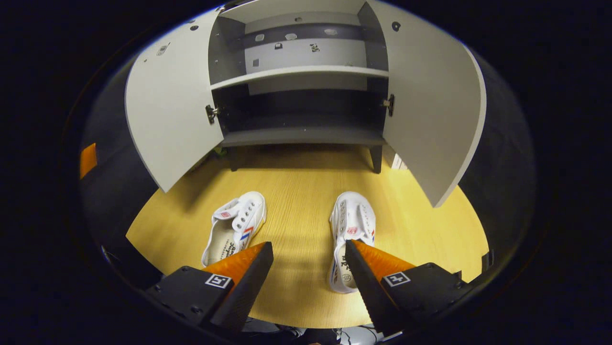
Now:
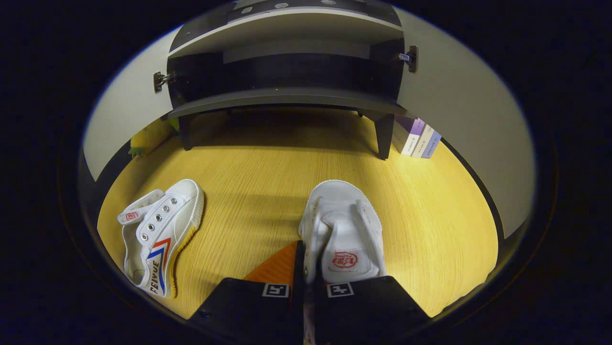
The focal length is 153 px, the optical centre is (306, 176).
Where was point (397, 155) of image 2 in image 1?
[388, 169]
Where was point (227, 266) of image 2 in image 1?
[287, 242]
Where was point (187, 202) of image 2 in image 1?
[259, 205]
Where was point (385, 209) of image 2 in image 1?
[378, 204]
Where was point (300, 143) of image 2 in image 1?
[320, 166]
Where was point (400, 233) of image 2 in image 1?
[388, 218]
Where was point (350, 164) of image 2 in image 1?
[356, 179]
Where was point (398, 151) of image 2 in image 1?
[389, 166]
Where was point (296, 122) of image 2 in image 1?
[314, 149]
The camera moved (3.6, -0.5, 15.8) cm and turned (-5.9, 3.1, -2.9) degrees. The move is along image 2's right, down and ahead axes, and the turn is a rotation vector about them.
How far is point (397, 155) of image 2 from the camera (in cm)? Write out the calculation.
In image 1: (388, 169)
Lens distortion: too large to triangulate
Depth ≈ 31.0 cm
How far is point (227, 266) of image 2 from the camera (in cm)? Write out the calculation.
In image 1: (287, 242)
Lens distortion: too large to triangulate
Depth ≈ 13.7 cm
